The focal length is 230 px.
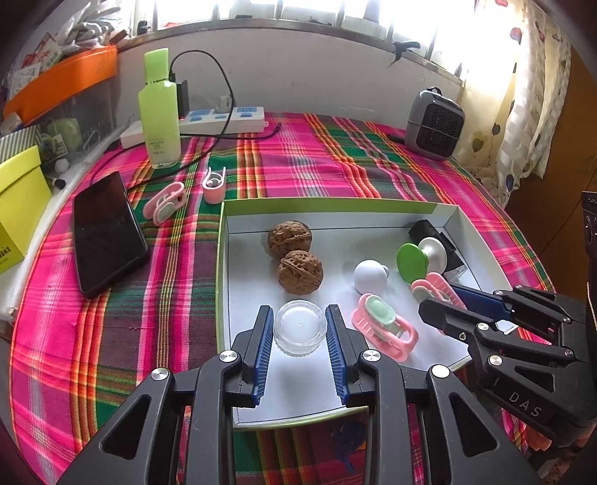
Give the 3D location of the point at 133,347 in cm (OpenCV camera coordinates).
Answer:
(-11.1, 6.3, 11.5)

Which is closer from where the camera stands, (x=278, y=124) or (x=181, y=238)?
(x=181, y=238)

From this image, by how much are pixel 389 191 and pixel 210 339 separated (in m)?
0.251

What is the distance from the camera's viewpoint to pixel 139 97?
0.165 m

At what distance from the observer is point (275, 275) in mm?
166

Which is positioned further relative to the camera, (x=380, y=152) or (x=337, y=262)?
(x=380, y=152)

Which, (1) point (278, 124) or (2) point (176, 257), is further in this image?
(1) point (278, 124)

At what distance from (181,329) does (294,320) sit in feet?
0.259

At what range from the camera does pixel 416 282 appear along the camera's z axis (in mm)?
142

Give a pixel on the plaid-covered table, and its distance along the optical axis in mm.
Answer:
(112, 336), 116 mm

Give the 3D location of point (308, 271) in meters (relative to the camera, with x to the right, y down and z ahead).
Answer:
(0.006, 0.012, 0.145)

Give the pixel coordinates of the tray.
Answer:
[292,391]

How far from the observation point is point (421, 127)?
0.330 m

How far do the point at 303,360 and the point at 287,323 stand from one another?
0.037 meters

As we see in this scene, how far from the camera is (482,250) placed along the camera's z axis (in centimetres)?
17.9

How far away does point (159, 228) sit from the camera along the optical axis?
0.181 metres

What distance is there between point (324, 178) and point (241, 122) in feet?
0.566

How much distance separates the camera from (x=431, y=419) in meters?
0.049

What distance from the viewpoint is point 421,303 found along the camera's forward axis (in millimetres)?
133

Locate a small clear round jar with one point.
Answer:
[299, 328]
